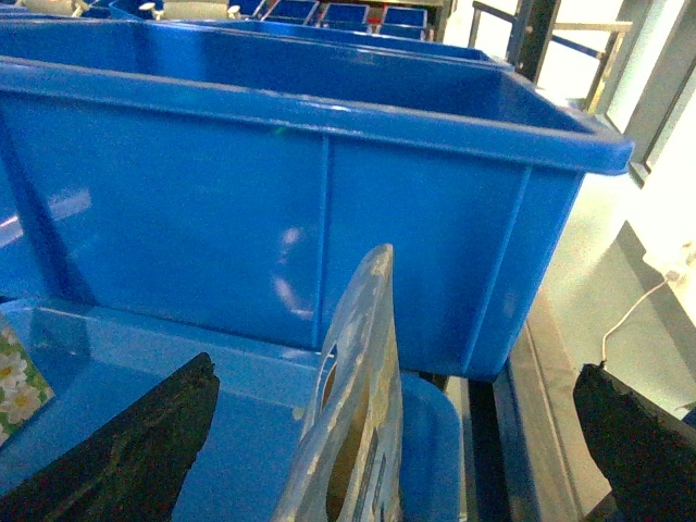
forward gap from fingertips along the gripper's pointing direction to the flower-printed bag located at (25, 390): 10.6 centimeters
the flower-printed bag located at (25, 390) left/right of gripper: left
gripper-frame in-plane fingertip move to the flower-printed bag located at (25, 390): left: 20.7 centimeters; down: 11.9 centimeters
